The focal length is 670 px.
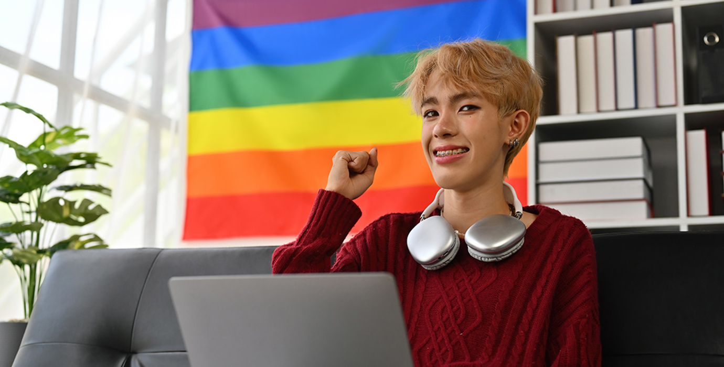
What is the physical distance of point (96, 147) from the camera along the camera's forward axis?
2.44 m

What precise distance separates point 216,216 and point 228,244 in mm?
124

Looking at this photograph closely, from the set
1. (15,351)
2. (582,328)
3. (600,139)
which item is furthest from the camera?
(600,139)

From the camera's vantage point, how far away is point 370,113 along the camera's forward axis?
2570 mm

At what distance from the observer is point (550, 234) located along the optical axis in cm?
128

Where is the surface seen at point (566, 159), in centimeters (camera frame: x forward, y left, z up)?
(209, -64, 8)

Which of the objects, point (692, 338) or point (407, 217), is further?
point (407, 217)

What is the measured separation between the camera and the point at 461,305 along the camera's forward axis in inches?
47.9

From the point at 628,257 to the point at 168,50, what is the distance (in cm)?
220

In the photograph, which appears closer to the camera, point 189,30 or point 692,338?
point 692,338

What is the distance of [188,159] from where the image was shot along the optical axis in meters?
2.76

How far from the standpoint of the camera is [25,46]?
7.10 feet

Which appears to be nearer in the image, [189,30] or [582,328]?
[582,328]

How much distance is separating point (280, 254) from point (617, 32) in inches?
54.1

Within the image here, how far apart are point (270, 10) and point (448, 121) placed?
1687 mm

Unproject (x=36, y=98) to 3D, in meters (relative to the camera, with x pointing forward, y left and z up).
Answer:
(2.25, 1.09, 0.28)

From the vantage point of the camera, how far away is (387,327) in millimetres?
750

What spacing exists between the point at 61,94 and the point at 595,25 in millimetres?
1843

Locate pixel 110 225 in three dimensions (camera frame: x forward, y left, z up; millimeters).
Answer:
(2512, 942, -157)

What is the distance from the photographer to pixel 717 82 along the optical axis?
1995 mm

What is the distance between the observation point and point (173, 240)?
2.79m

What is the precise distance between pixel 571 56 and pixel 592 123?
0.22 meters

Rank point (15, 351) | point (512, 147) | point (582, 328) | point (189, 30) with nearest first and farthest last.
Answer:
point (582, 328) < point (512, 147) < point (15, 351) < point (189, 30)
